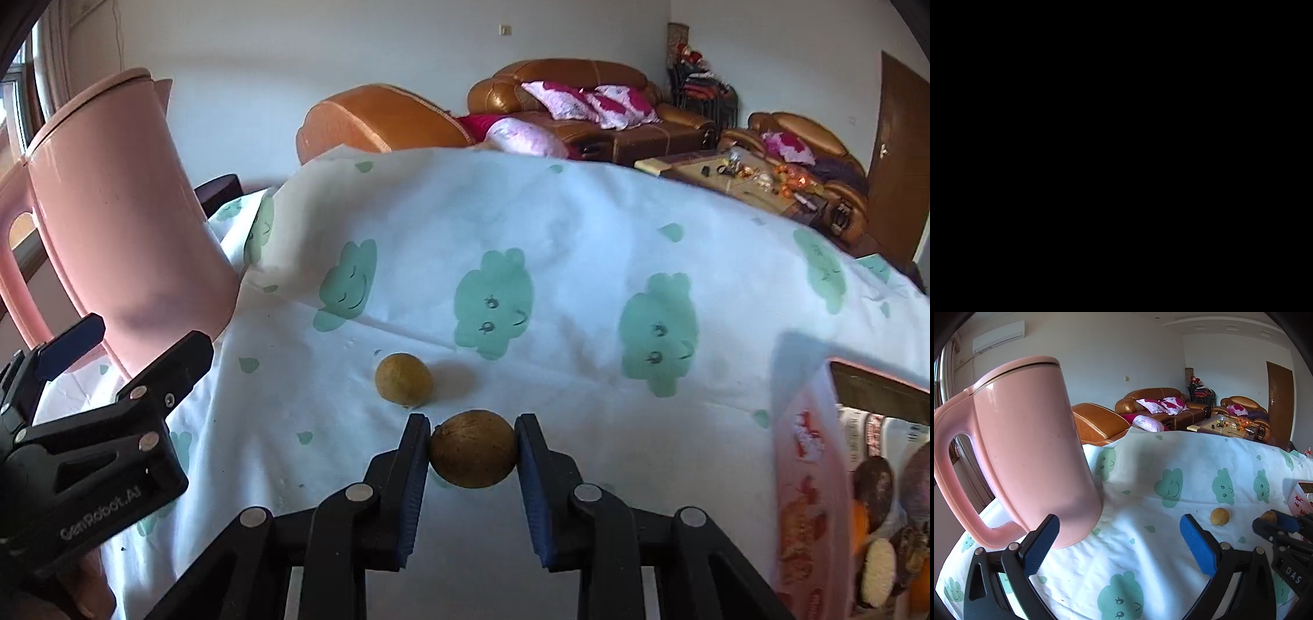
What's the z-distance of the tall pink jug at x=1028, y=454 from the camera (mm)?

106 mm

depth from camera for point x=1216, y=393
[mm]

2990 mm

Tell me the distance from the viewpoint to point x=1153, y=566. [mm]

124 mm

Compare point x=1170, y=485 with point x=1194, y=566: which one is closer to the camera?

Point x=1194, y=566

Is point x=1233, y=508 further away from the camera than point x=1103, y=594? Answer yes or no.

Yes

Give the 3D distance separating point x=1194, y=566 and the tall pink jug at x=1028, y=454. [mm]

196 mm

